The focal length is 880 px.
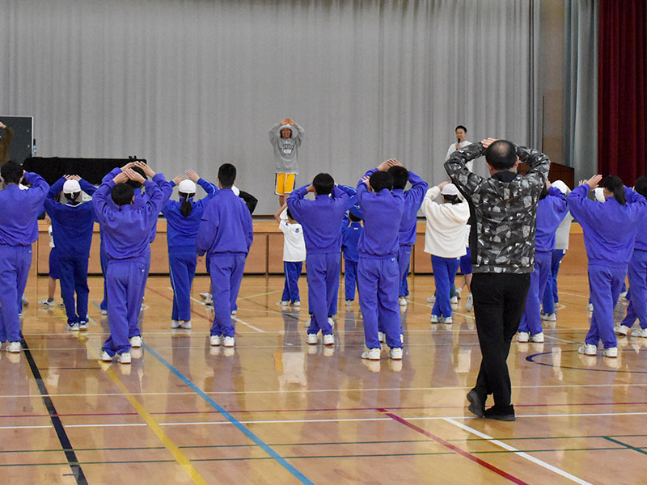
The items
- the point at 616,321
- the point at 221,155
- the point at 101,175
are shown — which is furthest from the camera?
the point at 221,155

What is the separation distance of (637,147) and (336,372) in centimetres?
1501

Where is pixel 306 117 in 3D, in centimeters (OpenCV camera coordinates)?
(-43, -311, 2200)

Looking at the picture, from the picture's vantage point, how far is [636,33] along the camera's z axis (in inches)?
807

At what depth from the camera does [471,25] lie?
22616mm

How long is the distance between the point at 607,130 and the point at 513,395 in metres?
15.5

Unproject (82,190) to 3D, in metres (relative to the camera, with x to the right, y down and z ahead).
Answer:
(-2.71, -0.59, 9.90)

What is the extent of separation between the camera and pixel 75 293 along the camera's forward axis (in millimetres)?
10901

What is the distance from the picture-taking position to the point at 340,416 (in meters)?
5.99

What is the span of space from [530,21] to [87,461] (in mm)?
20187

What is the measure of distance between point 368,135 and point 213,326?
14.1 meters

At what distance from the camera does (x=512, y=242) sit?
5.71 m

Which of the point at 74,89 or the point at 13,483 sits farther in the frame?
the point at 74,89

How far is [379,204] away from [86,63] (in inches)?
567

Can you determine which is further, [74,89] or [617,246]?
[74,89]

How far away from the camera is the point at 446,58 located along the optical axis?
22.7 metres

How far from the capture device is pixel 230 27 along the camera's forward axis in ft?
70.3

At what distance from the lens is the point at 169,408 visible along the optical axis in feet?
20.3

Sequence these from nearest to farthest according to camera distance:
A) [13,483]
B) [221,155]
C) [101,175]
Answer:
[13,483], [101,175], [221,155]

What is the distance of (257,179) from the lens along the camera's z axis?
71.5 feet

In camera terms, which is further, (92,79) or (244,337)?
(92,79)

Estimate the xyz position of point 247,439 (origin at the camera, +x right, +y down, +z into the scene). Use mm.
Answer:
(-463, 1192, 5348)

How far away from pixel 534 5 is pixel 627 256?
15654 mm
